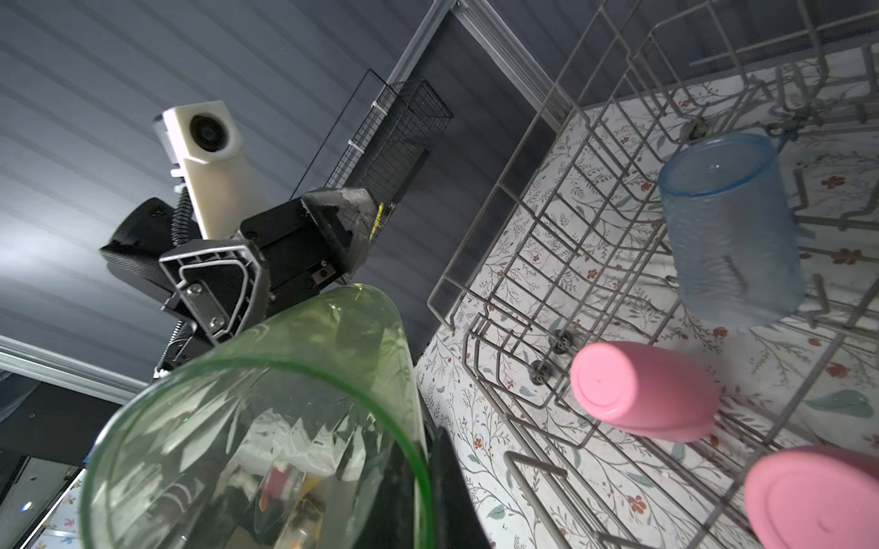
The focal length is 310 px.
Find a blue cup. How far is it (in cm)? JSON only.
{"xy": [721, 189], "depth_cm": 21.6}
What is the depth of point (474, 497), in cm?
46.2
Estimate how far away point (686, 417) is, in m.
0.24
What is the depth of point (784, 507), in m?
0.16
